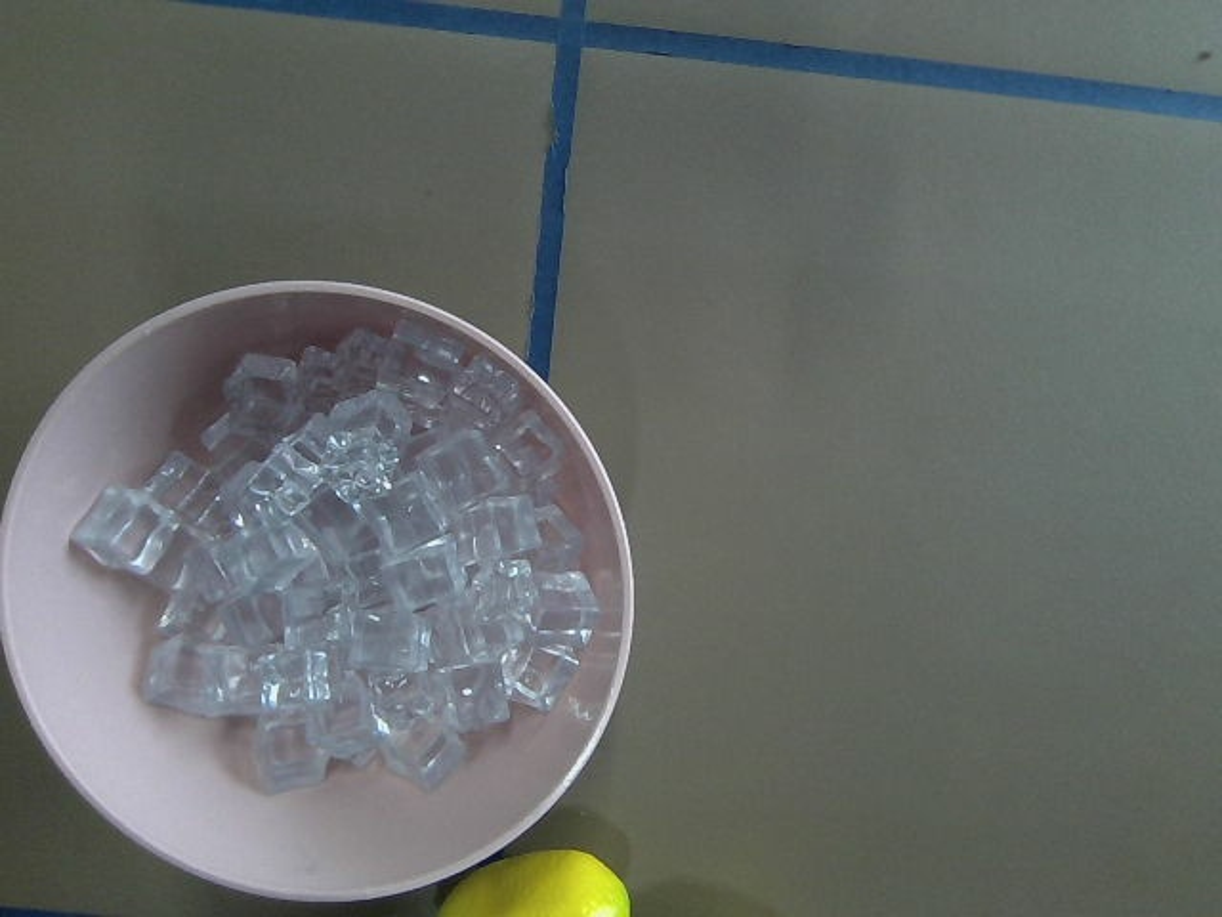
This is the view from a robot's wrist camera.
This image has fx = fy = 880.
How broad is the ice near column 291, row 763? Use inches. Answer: Around 0.9 inches.
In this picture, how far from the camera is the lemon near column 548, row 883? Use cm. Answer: Around 35.8 centimeters.
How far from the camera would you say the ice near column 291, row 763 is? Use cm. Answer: Around 33.5 centimeters.
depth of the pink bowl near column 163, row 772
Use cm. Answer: Around 31.3 centimeters.
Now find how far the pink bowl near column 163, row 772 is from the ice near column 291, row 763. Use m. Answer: Around 0.044 meters.
